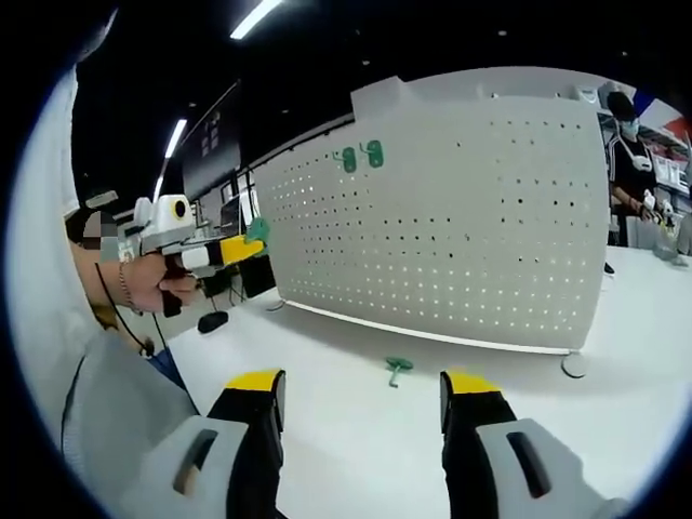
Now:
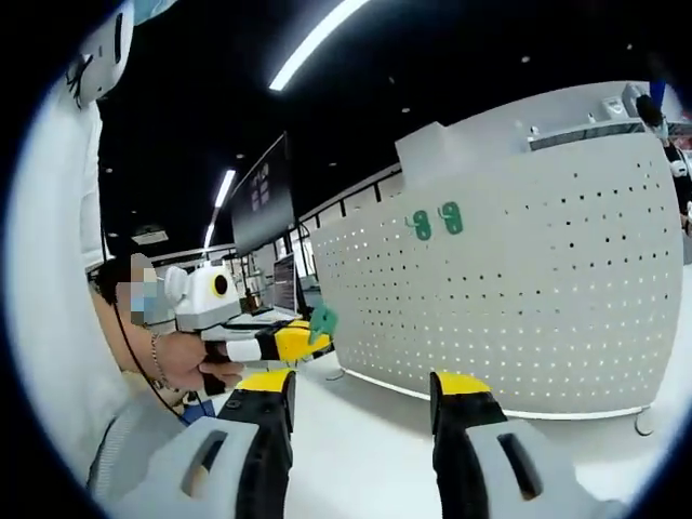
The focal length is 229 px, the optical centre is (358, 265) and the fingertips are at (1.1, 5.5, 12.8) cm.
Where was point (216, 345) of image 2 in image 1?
[174, 257]
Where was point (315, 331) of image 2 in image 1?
[250, 237]
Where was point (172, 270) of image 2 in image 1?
[140, 201]
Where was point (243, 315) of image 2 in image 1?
[197, 234]
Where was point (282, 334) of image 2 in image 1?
[226, 241]
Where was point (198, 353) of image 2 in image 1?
[159, 270]
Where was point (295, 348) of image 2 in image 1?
[236, 251]
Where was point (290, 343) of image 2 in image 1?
[232, 248]
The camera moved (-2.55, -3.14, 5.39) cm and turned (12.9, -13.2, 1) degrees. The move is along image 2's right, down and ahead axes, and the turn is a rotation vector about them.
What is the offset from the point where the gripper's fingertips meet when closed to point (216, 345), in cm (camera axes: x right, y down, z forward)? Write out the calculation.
Match in image 1: (174, 257)
Lens distortion: too large to triangulate
Depth ≈ 18.6 cm
Right of the camera ≈ -14.1 cm
Down from the camera ≈ 7.9 cm
Offset = (right, down, depth) − fingertips = (-14.1, 7.9, 18.6) − (1.1, 5.5, 12.8) = (-15.2, 2.4, 5.8) cm
Between the fingers? no
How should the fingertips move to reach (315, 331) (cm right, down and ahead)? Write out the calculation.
Match in image 1: (250, 237)
Lens distortion: too large to triangulate
Depth ≈ 19.7 cm
Right of the camera ≈ -3.9 cm
Down from the camera ≈ 5.9 cm
Offset = (right, down, depth) − fingertips = (-3.9, 5.9, 19.7) − (1.1, 5.5, 12.8) = (-5.0, 0.4, 6.9) cm
Between the fingers? no
